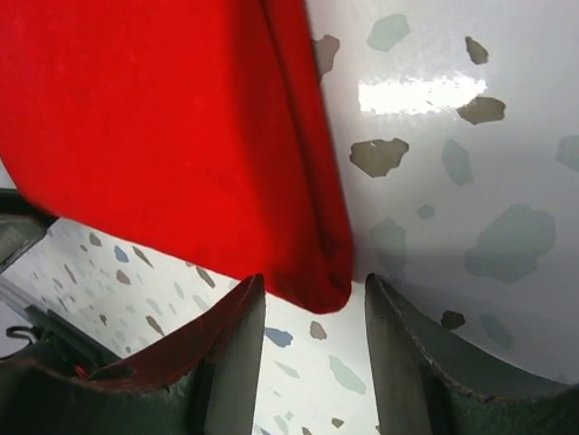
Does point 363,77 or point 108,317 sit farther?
point 108,317

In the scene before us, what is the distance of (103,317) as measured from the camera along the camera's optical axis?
399 millimetres

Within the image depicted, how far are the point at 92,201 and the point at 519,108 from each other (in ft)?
0.68

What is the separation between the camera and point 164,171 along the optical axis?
183mm

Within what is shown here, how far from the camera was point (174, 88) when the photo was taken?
0.15 metres

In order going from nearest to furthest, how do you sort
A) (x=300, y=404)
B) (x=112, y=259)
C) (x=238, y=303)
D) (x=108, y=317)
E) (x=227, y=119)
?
(x=238, y=303) → (x=227, y=119) → (x=300, y=404) → (x=112, y=259) → (x=108, y=317)

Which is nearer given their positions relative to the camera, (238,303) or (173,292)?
(238,303)

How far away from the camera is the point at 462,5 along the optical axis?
0.09 m

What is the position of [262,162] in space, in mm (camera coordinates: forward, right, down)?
(143, -8, -17)

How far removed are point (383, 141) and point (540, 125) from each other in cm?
3.9

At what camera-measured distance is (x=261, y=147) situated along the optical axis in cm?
14.0

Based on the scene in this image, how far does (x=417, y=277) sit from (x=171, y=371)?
8.2 centimetres

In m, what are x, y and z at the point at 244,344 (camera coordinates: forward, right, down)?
(0.106, -0.010, 0.029)

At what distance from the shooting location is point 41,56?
8.05 inches

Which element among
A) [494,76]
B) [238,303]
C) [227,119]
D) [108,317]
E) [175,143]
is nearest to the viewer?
[494,76]

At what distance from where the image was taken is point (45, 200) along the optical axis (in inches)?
11.01

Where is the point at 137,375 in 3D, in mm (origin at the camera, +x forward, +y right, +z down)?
(71, -23, 24)

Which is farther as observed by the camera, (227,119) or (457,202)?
(227,119)

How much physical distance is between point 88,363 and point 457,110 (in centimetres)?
49.5

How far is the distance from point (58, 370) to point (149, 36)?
0.46 metres

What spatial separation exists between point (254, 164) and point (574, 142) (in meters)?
0.09

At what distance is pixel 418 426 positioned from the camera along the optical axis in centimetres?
7.1

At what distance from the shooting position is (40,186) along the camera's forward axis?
274 mm
